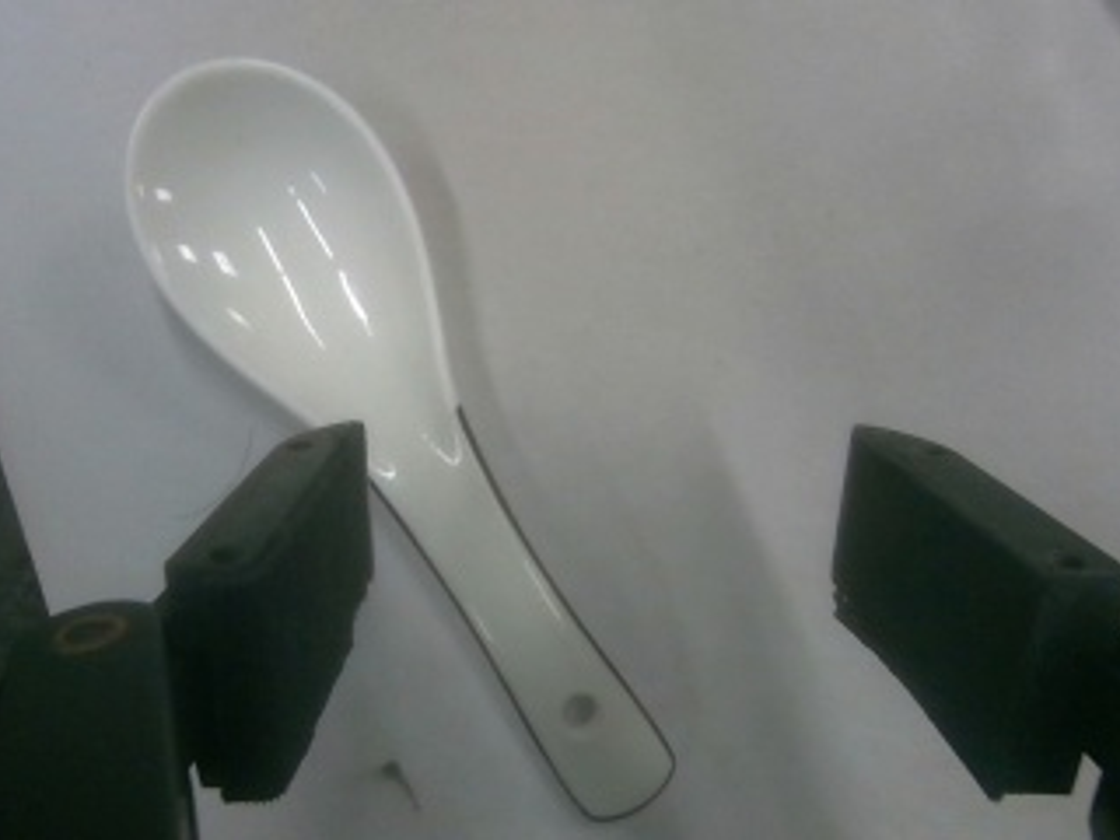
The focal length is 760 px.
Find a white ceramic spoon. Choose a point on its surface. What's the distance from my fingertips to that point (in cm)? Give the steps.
Where the fingertips would meet: at (594, 464), depth ≈ 11.2 cm
White ceramic spoon: at (372, 411), depth ≈ 12.2 cm
Ahead = object depth − fingertip depth = 12.2 − 11.2 = 1.0 cm
Right of the fingertips ≈ -3.5 cm
Down from the fingertips ≈ -0.8 cm
Total distance = √(ahead² + right² + down²) = √(1.0² + (-3.5)² + (-0.8)²) = 3.7 cm
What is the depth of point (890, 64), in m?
0.142
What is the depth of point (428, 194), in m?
0.139
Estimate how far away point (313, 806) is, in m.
0.125
